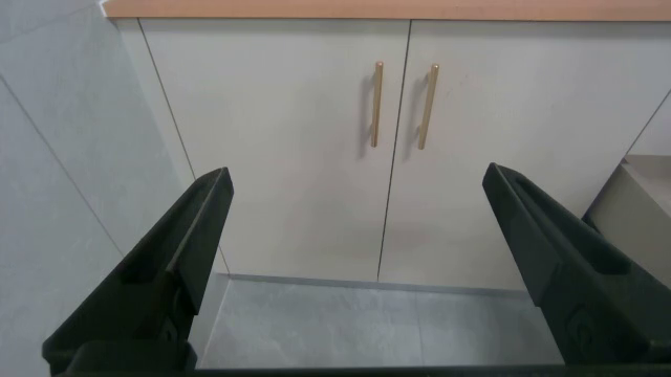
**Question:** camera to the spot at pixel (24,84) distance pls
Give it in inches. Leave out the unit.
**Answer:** 14.2

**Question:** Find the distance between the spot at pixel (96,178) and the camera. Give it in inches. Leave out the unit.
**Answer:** 18.3

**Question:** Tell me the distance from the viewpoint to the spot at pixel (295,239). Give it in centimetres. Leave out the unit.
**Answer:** 77.5

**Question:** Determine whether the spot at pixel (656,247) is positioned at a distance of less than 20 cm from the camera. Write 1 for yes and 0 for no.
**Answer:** 0

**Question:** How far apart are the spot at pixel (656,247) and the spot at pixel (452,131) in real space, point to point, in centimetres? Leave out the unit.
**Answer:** 34.2

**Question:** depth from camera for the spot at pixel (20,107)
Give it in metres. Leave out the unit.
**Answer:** 0.356

